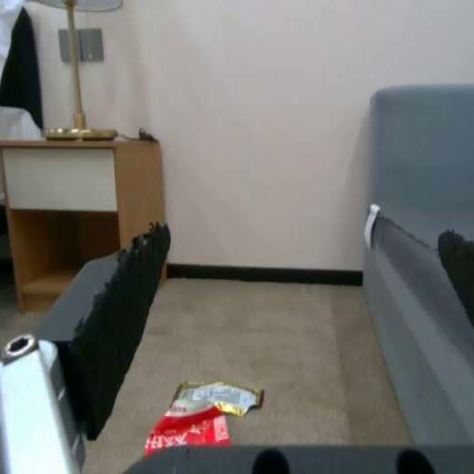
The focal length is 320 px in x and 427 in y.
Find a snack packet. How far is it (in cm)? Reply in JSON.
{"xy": [234, 400], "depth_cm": 73.7}
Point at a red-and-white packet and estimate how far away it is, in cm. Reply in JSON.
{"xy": [192, 423], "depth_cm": 63.5}
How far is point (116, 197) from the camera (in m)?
1.014
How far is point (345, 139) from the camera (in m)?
1.257
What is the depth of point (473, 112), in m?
1.038
